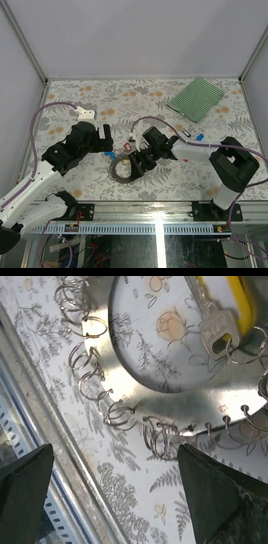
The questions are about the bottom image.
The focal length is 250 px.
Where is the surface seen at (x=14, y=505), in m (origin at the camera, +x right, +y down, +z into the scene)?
(-0.045, 0.036, 0.090)

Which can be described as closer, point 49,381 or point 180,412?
point 180,412

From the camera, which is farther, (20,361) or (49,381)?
(20,361)

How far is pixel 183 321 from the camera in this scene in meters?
0.143

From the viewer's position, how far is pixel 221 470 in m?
0.103

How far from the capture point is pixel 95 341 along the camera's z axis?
185 millimetres

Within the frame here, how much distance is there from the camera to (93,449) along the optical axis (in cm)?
22.6

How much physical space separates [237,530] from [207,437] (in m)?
0.080

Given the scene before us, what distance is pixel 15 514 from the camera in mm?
91

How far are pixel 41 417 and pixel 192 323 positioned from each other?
0.616ft

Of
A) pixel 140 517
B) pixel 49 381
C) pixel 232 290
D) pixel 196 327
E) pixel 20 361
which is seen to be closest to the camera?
pixel 232 290

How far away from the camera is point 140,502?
20.8cm

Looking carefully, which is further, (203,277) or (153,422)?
(153,422)

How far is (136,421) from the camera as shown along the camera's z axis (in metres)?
0.185

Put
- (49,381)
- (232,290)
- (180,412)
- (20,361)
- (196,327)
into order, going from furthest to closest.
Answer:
(20,361) → (49,381) → (180,412) → (196,327) → (232,290)

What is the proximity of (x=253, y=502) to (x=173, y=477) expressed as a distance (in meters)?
0.112

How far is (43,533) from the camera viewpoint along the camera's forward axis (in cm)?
35.4

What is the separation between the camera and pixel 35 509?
0.113 metres

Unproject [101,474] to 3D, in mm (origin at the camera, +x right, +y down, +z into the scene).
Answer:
(-30, 60, 229)

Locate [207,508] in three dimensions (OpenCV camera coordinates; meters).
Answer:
(0.030, 0.040, 0.103)

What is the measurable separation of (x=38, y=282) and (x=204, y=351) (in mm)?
154

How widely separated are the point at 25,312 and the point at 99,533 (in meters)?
0.234

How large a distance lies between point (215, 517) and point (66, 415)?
0.173m
